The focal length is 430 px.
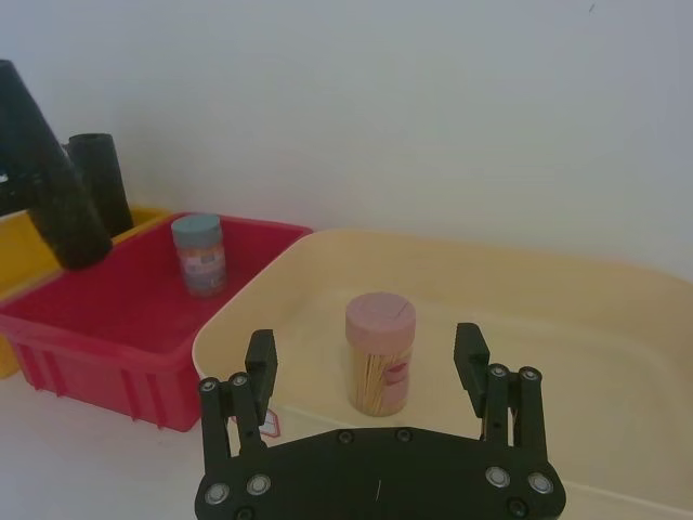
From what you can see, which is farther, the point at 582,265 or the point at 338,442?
the point at 582,265

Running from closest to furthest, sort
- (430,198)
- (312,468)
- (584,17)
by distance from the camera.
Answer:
(312,468) < (584,17) < (430,198)

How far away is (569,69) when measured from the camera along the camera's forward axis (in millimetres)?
345

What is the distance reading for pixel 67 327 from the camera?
0.376 meters

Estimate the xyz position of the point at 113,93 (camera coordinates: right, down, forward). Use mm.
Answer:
(-269, -190, 483)

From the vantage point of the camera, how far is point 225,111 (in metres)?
0.450

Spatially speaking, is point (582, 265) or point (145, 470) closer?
point (145, 470)

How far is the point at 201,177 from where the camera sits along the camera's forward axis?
19.51 inches

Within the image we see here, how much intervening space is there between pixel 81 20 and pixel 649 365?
654mm

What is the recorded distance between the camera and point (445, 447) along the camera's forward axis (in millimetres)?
110

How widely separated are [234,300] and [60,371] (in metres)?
0.141

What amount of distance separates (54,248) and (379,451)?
353 millimetres

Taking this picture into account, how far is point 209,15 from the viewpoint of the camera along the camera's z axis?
0.412m

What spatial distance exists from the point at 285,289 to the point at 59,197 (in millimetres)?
195

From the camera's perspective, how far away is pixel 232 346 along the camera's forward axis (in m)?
0.313

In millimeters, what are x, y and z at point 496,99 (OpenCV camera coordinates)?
(129, -141, 370)

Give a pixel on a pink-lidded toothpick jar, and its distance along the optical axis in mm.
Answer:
[378,352], 289 mm

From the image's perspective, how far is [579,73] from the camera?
0.344 meters
